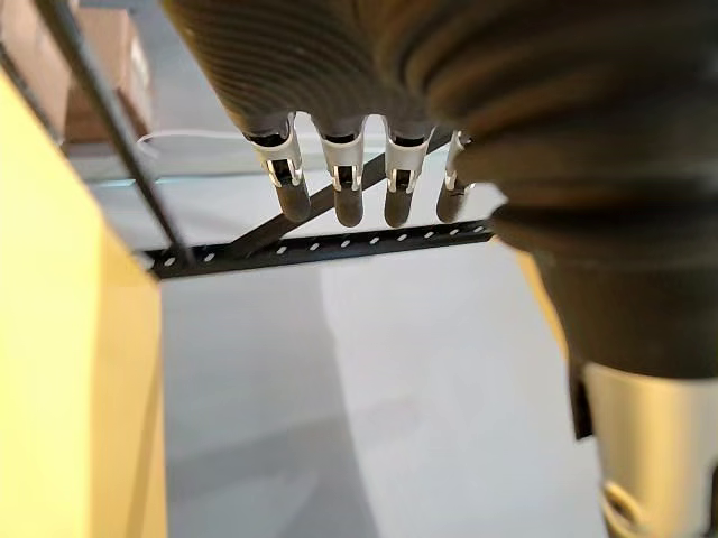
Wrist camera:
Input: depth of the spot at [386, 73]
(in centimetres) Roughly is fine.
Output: 7 cm, roughly.
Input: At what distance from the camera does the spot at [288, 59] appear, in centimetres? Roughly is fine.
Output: Roughly 6 cm from the viewpoint.
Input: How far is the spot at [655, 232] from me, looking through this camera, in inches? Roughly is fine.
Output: Depth: 2 in.
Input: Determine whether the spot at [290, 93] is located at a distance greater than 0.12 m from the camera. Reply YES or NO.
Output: NO
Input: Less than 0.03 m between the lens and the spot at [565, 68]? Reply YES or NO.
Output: NO
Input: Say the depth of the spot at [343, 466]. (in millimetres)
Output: The camera is 682 mm from the spot at [343, 466].
